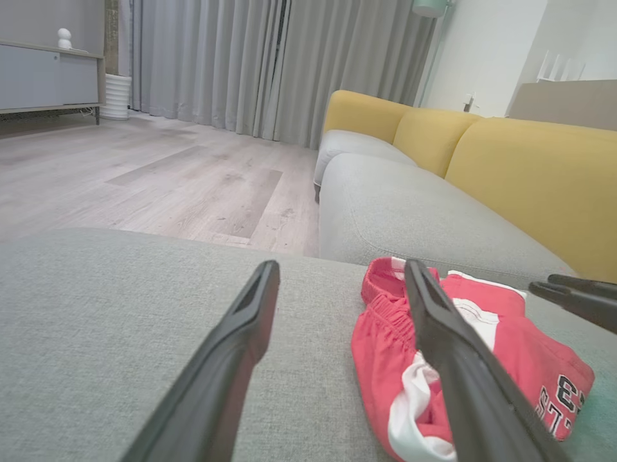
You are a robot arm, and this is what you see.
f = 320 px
Operator: how far apart the pale wood floor at column 89, row 166 and the spot at pixel column 252, row 90
(in metres)
Robot: Approx. 2.17 metres.
Operator: Give me the depth of the pale wood floor at column 89, row 166. (in metres)
Robot: Approx. 1.68 metres.
Operator: Am I right that the spot at pixel column 460, row 90 is closer to the camera than the spot at pixel column 252, row 90, or not?
Robot: Yes.
Operator: For my depth test, please say which of the spot at pixel column 366, row 90 and the spot at pixel column 3, row 265 is the farther object.
Robot: The spot at pixel column 366, row 90.
Operator: Give an estimate of the distance between the spot at pixel column 460, row 90 and the spot at pixel column 239, row 59. (in metres)
Robot: Approx. 2.23 metres.
